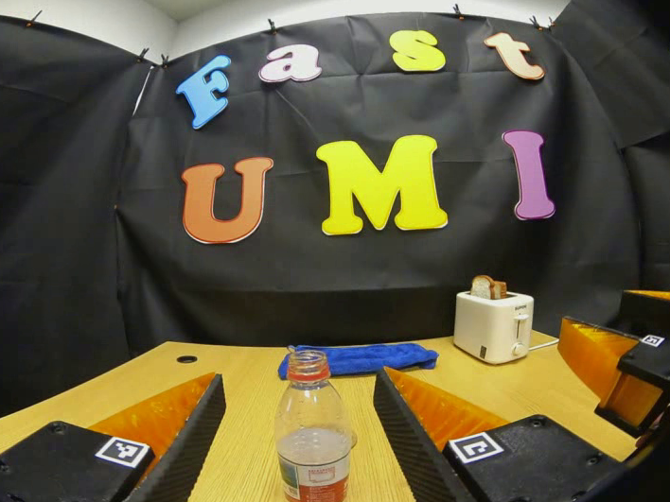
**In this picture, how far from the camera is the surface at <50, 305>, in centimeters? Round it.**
Roughly 54 centimetres.

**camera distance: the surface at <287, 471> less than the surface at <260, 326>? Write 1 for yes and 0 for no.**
1

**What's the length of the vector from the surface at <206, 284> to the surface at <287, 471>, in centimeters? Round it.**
Roughly 68 centimetres.

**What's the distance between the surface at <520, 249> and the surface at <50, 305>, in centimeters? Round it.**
Roughly 131 centimetres.

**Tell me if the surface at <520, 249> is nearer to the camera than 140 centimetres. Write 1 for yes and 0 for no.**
1

